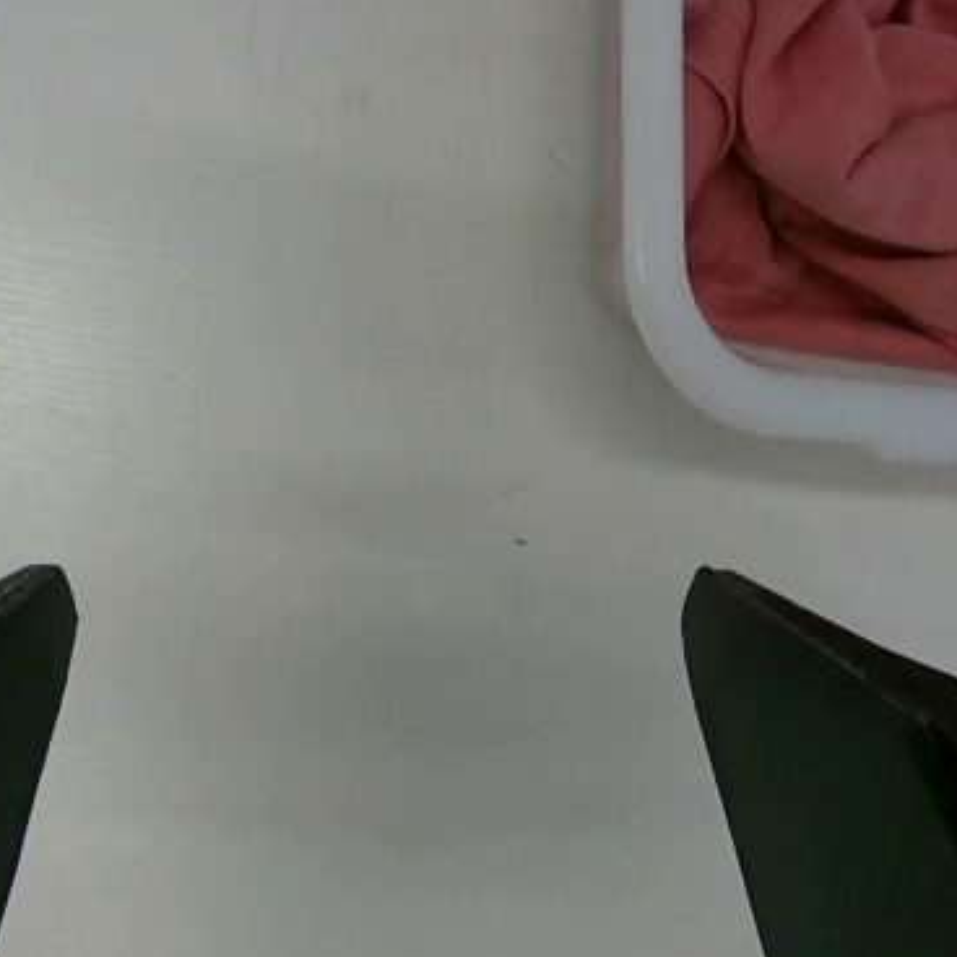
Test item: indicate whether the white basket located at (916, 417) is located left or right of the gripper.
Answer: right
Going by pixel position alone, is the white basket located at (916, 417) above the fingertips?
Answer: yes
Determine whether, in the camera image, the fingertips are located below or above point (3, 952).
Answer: above
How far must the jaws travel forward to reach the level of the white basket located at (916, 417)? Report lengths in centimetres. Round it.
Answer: around 7 centimetres
